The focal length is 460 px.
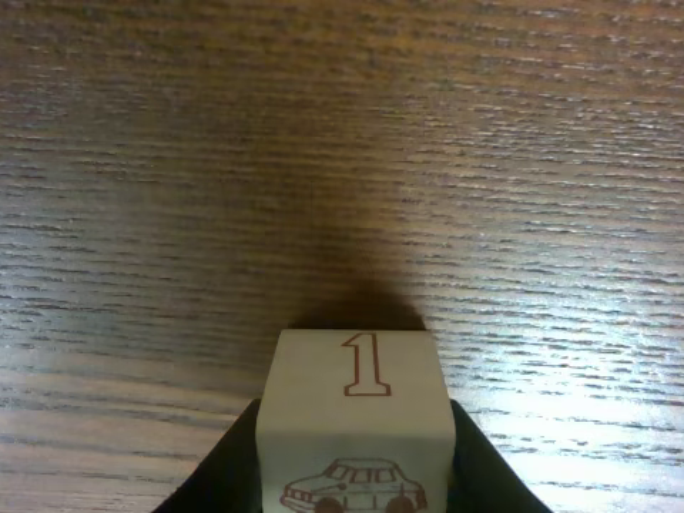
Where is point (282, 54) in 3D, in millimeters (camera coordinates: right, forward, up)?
(-10, 78, 34)

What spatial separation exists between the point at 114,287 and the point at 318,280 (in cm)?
4.2

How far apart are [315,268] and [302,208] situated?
0.012 meters

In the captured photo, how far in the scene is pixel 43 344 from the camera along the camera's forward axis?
10.1 centimetres

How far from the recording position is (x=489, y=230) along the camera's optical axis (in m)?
0.089

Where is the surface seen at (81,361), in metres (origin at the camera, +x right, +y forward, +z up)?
(-0.057, 0.102, -0.023)

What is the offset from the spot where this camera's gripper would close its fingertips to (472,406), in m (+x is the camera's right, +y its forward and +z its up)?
(0.028, 0.009, 0.000)

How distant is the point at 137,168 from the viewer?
3.39 inches

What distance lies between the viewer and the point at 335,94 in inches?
3.17

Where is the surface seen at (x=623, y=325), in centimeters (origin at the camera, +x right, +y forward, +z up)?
(5.9, 9.5, -1.5)

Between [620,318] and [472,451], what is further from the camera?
[620,318]

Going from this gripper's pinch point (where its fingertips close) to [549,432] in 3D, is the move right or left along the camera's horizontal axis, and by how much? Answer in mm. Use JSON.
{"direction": "right", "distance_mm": 46}

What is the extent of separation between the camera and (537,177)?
0.278 ft

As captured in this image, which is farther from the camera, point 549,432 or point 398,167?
point 549,432

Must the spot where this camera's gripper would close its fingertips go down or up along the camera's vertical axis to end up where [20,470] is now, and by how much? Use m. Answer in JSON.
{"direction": "down", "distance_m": 0.019}

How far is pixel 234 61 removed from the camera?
0.079 meters

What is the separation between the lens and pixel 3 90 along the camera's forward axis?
82mm

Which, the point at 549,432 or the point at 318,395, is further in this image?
the point at 549,432

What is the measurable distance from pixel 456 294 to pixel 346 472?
0.132ft

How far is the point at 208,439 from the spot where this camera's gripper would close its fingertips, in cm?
3.8

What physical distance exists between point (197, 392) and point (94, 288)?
0.031 m

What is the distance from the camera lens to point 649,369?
99 millimetres

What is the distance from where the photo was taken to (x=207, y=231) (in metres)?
0.090

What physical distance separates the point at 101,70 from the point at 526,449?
11.9 centimetres
